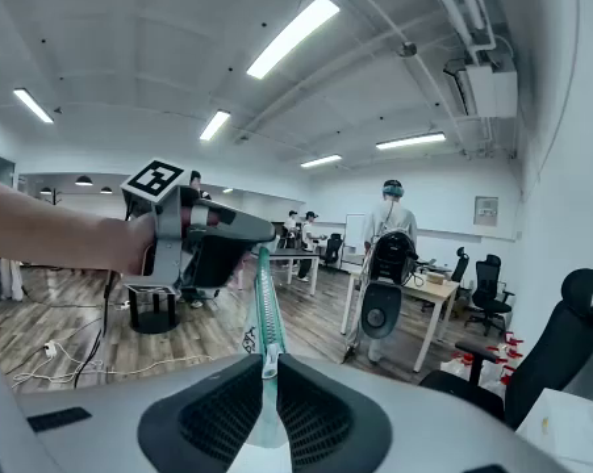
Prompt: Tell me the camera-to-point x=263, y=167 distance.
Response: 6.15 m

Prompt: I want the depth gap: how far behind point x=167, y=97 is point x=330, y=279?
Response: 1.91 m

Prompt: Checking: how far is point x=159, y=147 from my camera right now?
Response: 4.13 m

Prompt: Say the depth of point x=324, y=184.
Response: 6.70 m

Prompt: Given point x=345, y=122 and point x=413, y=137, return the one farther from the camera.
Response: point x=345, y=122

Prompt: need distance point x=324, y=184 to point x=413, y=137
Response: 3.73 m

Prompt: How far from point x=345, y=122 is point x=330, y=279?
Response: 3.81 m

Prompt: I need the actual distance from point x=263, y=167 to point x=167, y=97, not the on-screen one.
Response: 3.38 m

